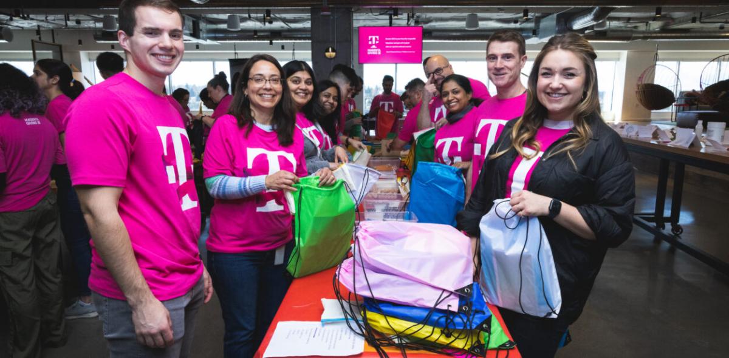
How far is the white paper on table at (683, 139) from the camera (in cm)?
432.4
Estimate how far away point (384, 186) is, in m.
2.387
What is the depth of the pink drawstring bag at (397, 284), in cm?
114.6
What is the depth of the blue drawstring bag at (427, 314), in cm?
111.6
